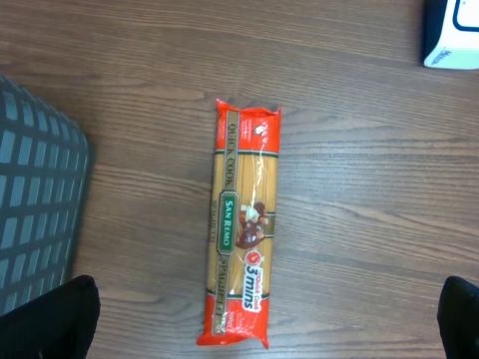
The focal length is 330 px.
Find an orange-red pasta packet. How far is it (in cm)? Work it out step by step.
Pixel: (247, 138)
Endpoints: (210, 222), (273, 226)
Apparent span = √((273 − 210)² + (226 − 222)²) = 63 px
Physical span ≈ 8.1 cm
Distance = focal length × physical span / apparent span = 330 × 8.1 / 63 = 42.4 cm
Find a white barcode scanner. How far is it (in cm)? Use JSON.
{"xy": [469, 25], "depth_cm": 39.0}
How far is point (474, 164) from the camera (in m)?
0.451
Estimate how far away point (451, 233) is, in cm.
44.6
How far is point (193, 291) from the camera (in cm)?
43.8
